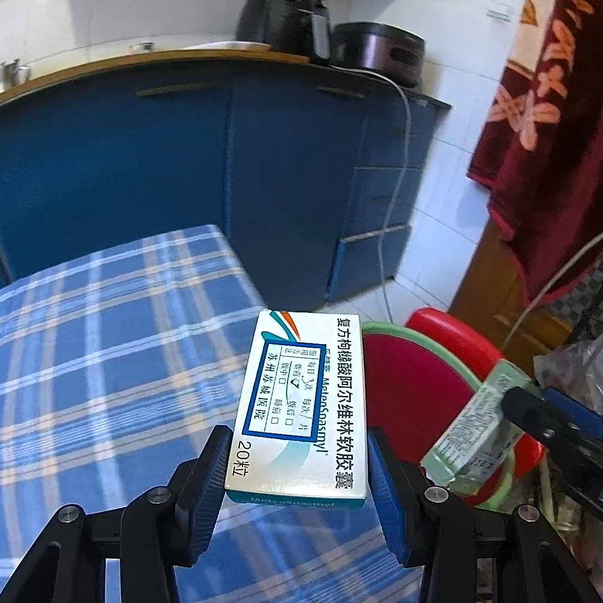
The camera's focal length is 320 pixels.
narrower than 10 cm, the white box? Yes.
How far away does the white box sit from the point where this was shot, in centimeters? It's roughly 10.8 cm from the lens.
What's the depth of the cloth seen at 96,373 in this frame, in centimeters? That's 21.3 cm.
